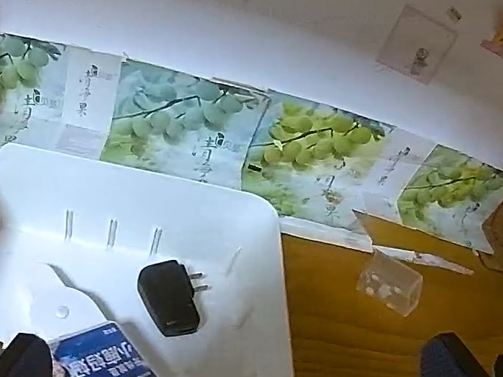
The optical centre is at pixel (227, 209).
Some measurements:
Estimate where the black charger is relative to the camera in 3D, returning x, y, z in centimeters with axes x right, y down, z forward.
(-4.8, 6.8, 33.3)

